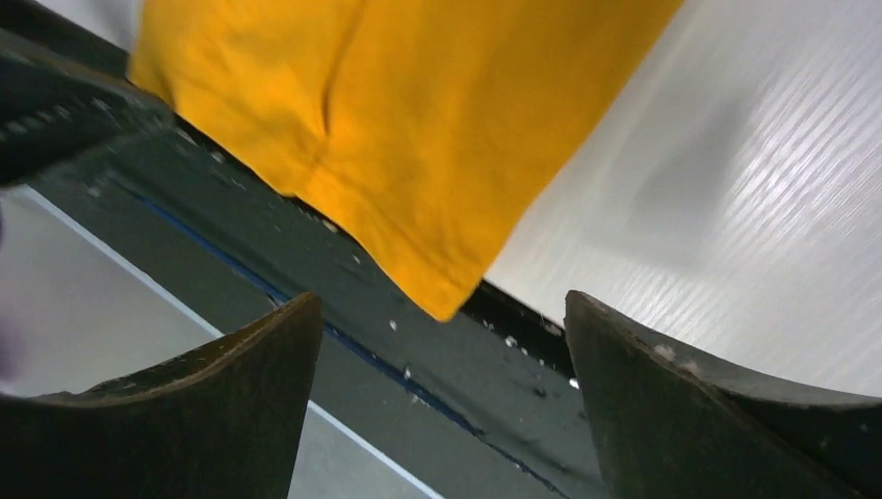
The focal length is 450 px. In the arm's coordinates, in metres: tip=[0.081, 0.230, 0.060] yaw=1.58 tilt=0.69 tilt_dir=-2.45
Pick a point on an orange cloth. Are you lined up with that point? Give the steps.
Orange cloth: at (409, 109)
Spot straight below the gripper: (487, 263)
Gap right in the image ≈ -0.035 m
Gap up in the image ≈ 0.058 m
Image right, in the arm's axes = (cos(yaw), sin(yaw)) = (cos(1.58), sin(1.58)) = (-0.009, 1.000)
Image up, in the arm's axes = (-sin(yaw), cos(yaw)) = (-1.000, -0.009)
Move = gap right * image right + gap up * image up = -0.035 * (-0.009, 1.000) + 0.058 * (-1.000, -0.009) = (-0.058, -0.036) m
Target = tip + move = (0.081, 0.230) + (-0.058, -0.036) = (0.023, 0.194) m
Length of the move = sqrt((-0.058)^2 + (-0.036)^2) = 0.068 m
Lined up (within 0.02 m)? 0.068 >= 0.02, so no
